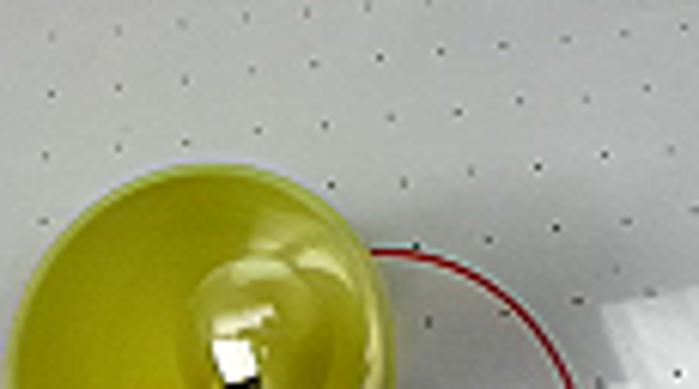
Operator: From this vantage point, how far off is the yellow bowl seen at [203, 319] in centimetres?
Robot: 18 centimeters
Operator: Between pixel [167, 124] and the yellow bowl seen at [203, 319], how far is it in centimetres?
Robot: 7 centimeters
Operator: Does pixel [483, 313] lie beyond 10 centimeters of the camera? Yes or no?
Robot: yes
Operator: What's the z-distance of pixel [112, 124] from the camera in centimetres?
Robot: 20 centimeters
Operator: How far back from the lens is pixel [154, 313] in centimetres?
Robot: 17 centimeters
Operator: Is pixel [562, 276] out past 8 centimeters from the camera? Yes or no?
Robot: yes
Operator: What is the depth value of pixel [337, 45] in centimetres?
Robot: 22 centimeters
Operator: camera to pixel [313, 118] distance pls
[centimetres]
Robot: 21 centimeters
